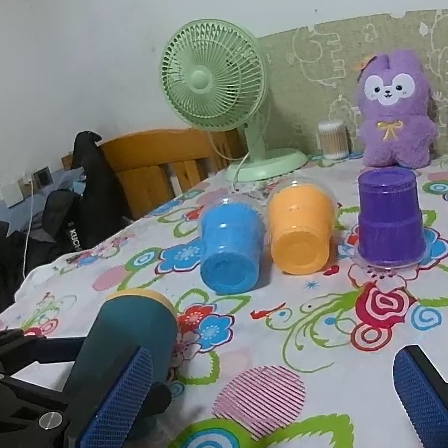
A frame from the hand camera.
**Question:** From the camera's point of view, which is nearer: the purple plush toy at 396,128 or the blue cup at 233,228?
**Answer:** blue cup

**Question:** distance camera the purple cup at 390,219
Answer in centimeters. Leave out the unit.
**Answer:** 28

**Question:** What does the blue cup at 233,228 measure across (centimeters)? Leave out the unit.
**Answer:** 6

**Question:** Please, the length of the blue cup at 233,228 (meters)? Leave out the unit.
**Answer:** 0.10

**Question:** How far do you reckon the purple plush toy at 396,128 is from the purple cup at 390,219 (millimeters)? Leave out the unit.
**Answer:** 314

